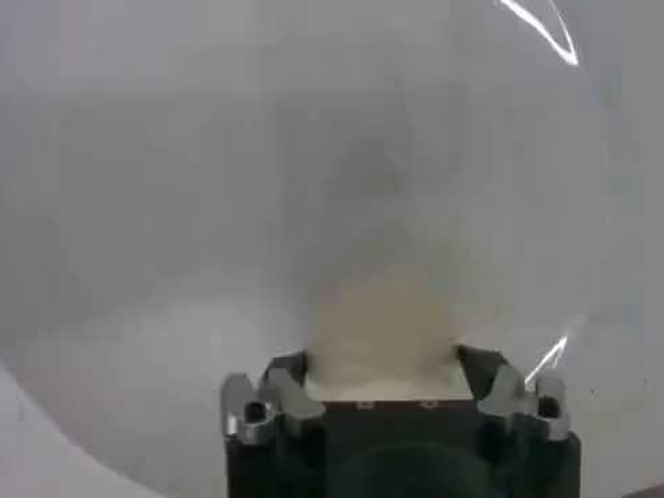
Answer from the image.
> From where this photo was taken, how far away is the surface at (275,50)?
21.5 centimetres.
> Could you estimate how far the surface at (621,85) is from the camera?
25.6 centimetres.
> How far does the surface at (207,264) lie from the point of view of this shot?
21.5 centimetres.
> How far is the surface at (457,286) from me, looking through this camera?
23.8 centimetres.
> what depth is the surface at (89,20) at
19.6 centimetres.
